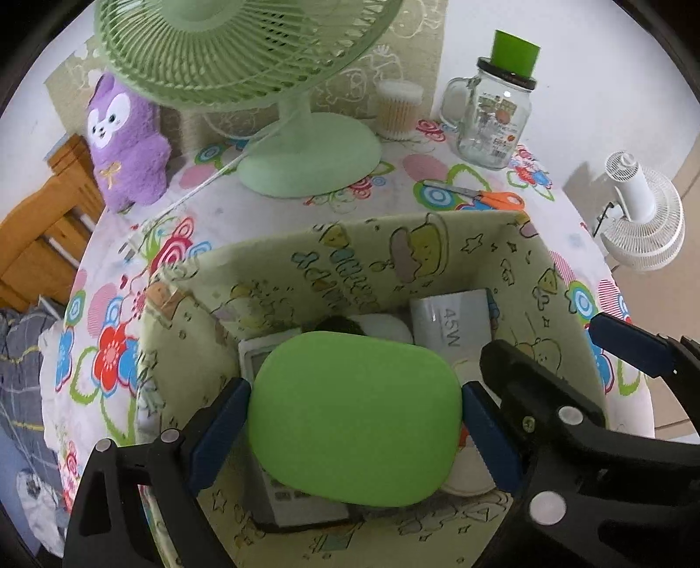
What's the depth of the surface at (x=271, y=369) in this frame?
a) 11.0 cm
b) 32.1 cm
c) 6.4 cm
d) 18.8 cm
a
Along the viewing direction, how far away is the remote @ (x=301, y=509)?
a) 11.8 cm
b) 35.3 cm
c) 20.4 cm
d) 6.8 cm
a
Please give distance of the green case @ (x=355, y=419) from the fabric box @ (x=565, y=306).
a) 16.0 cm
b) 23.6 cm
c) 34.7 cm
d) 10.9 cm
d
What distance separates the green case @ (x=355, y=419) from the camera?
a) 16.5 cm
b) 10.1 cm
b
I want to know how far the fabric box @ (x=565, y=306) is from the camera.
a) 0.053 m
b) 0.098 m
b
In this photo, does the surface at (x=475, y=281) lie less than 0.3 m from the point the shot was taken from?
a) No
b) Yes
b
